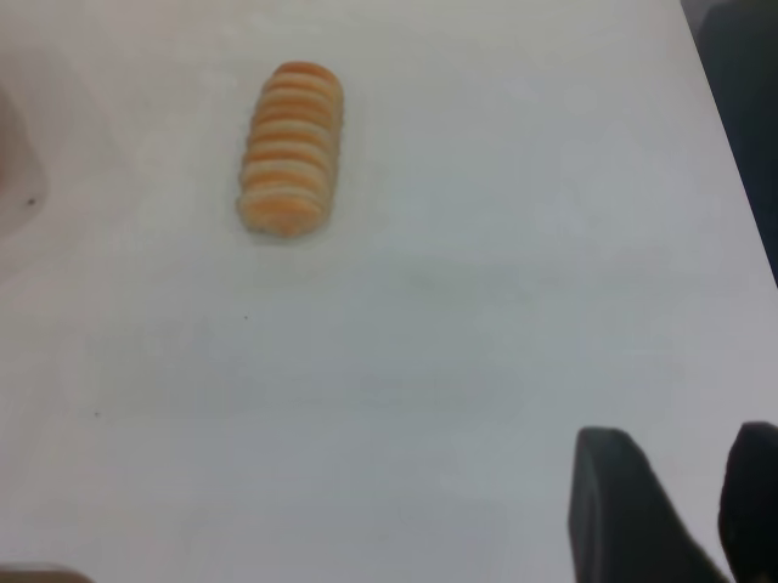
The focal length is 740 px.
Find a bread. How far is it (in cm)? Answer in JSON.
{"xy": [289, 148], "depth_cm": 50.0}
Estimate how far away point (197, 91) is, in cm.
58.0
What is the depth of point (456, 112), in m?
0.580
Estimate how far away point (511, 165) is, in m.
0.554
